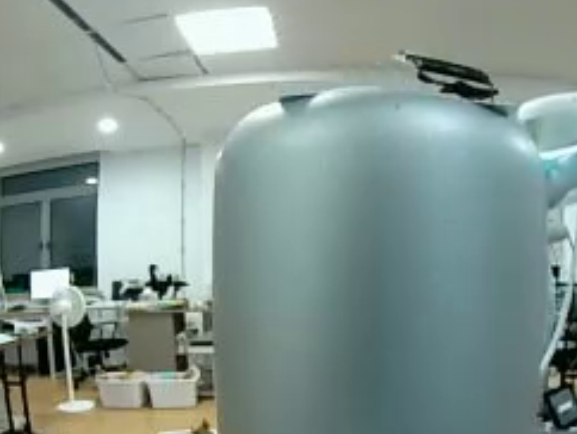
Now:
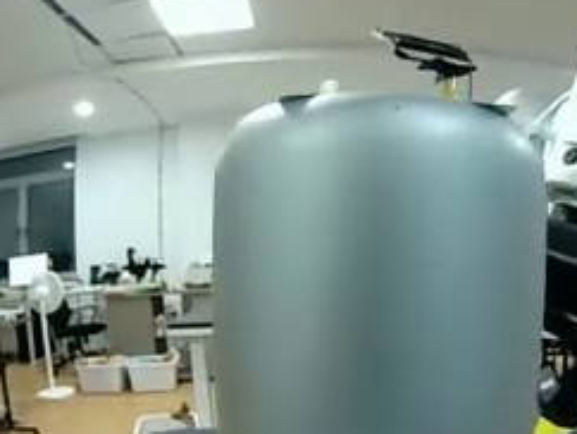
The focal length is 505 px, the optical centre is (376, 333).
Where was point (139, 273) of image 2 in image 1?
[161, 289]
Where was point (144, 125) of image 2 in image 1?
[167, 143]
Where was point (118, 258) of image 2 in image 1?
[140, 275]
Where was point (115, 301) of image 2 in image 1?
[137, 317]
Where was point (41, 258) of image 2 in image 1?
[63, 273]
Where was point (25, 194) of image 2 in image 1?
[47, 208]
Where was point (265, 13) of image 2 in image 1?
[289, 34]
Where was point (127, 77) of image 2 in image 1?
[152, 95]
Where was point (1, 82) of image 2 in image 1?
[25, 96]
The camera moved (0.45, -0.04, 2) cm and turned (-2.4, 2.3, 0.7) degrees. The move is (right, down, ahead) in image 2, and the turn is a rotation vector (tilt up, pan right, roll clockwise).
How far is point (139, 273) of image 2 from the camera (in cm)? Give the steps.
Match in image 1: (161, 289)
Lens distortion: too large to triangulate
Estimated depth ≈ 427.2 cm
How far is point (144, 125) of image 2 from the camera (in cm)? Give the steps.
Match in image 1: (167, 143)
Lens distortion: too large to triangulate
Estimated depth ≈ 477.1 cm
